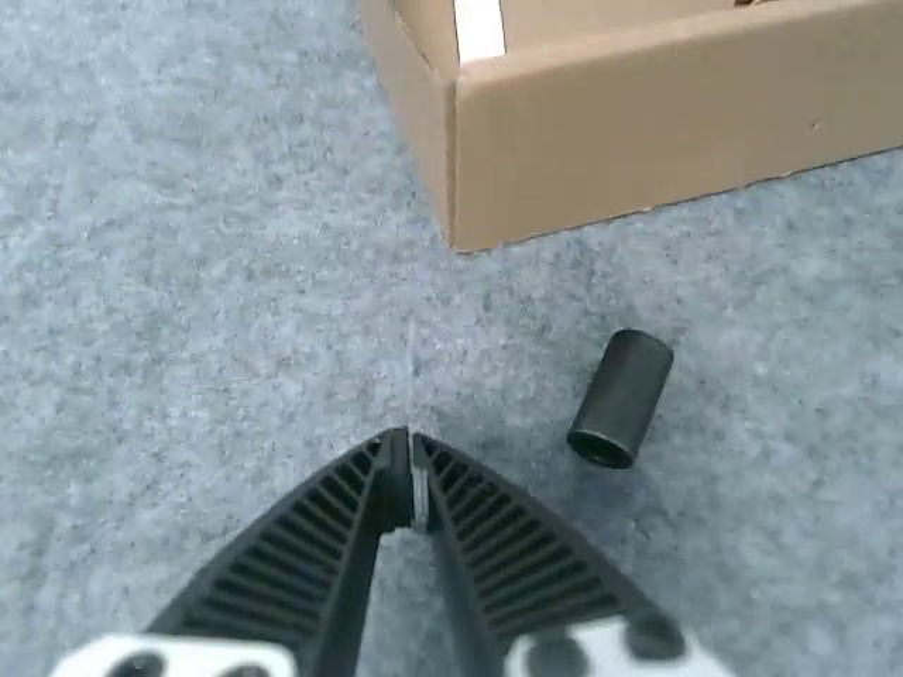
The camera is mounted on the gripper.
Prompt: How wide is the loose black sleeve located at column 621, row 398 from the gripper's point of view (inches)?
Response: That'd be about 0.7 in.

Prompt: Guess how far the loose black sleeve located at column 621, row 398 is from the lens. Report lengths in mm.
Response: I'd say 164 mm.

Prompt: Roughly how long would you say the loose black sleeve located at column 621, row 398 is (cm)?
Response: It comes to about 3.8 cm.

